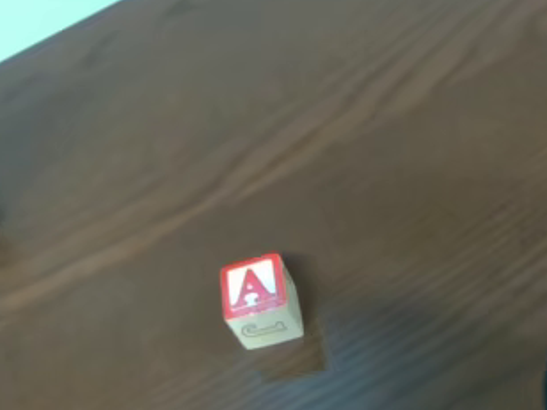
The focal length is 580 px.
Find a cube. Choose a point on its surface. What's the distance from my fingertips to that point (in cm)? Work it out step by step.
Where the fingertips would meet: pixel (254, 387), depth ≈ 9.5 cm
Cube: pixel (258, 291), depth ≈ 26.1 cm
Ahead = object depth − fingertip depth = 26.1 − 9.5 = 16.6 cm
Right of the fingertips ≈ 0.1 cm
Down from the fingertips ≈ 1.7 cm
Straight-line distance = √(ahead² + right² + down²) = √(16.6² + 0.1² + 1.7²) = 16.7 cm
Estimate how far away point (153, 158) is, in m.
0.400
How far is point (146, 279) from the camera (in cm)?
32.7
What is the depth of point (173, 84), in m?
0.456
